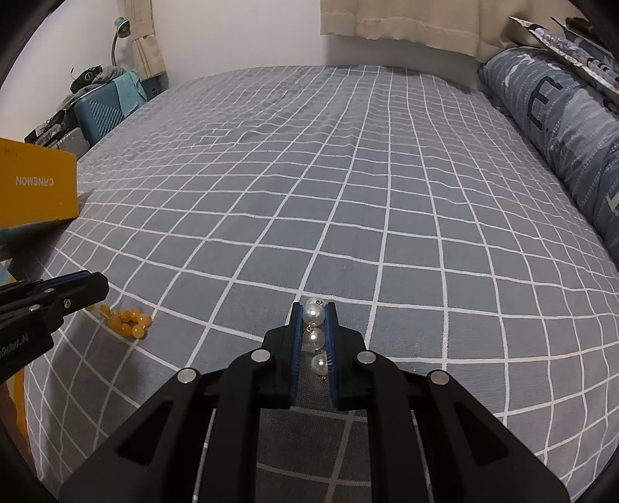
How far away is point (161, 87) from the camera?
2.720ft

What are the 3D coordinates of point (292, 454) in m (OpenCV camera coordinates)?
(-0.012, 0.100, 0.086)

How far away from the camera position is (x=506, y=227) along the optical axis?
0.649ft

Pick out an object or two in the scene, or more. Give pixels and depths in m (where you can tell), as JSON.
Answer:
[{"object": "teal case", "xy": [105, 108]}, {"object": "bedspread", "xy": [348, 194], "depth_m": 0.238}]

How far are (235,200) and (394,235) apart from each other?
0.527ft

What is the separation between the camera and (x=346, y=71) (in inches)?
24.99

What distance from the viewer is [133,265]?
0.569 feet

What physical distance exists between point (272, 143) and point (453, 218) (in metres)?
0.278

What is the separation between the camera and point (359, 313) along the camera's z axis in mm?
143

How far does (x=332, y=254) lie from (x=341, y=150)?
202mm

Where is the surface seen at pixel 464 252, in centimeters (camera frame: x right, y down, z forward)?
(12.7, 0.1, 17.7)

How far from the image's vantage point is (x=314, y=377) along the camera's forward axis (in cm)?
11.6

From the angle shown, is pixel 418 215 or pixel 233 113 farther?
pixel 233 113

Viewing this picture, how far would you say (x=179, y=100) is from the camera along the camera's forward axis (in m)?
0.651

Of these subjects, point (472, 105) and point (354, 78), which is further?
point (354, 78)

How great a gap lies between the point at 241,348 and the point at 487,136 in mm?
607

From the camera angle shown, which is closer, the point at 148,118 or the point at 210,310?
the point at 210,310

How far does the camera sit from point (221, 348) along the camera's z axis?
12.8 cm
